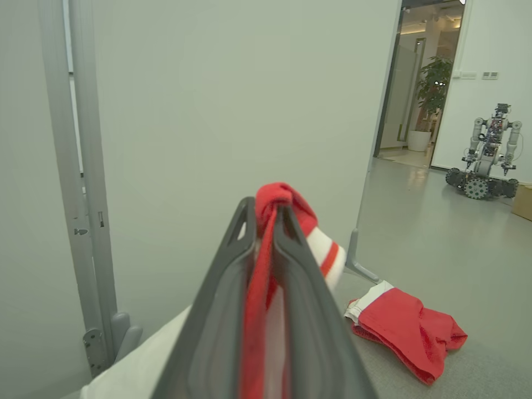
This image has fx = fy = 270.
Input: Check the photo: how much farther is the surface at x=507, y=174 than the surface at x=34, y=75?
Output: 2.58 metres
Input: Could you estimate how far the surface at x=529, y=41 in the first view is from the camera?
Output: 2.72 metres
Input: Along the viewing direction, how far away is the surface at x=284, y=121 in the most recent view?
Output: 0.59 metres
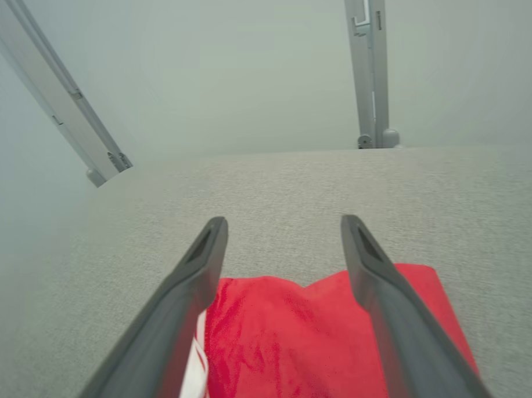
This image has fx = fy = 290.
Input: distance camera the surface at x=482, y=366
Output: 0.18 metres
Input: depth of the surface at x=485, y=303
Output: 0.21 metres
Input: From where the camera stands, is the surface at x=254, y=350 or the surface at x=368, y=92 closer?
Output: the surface at x=254, y=350
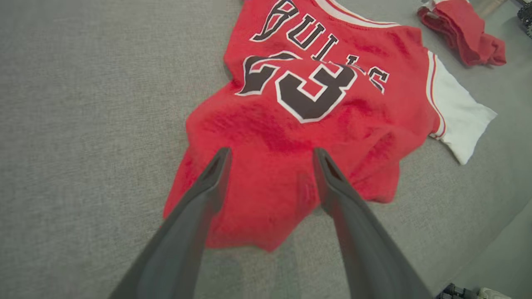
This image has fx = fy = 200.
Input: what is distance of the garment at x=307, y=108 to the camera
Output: 0.15 metres
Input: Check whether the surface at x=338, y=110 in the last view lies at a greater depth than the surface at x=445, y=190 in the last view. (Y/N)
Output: N
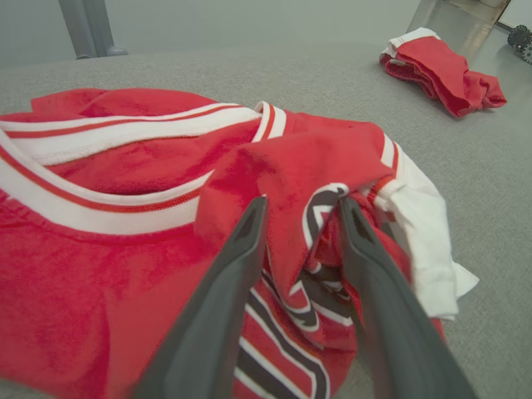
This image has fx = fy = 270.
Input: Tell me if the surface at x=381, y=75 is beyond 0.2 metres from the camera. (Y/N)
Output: Y
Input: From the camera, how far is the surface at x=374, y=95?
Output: 0.27 metres
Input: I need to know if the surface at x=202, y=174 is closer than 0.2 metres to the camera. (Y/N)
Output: Y
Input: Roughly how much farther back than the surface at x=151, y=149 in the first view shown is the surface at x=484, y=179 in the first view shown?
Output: 2.14 metres
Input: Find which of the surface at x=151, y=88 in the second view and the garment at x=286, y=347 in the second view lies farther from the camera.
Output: the surface at x=151, y=88 in the second view
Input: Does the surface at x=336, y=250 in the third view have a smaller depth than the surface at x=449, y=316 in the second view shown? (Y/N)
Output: Y
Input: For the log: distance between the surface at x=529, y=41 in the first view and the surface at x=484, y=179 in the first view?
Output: 1.62 metres
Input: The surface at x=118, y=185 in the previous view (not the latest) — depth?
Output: 0.13 metres
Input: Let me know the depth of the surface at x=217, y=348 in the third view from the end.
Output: 0.23 metres
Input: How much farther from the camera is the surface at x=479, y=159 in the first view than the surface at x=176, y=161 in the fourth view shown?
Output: 2.55 metres
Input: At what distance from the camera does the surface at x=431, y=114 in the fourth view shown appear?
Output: 0.27 metres
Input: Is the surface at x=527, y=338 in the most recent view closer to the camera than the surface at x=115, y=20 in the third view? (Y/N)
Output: Y
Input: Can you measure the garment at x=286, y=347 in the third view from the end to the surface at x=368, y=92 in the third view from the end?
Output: 0.52 metres
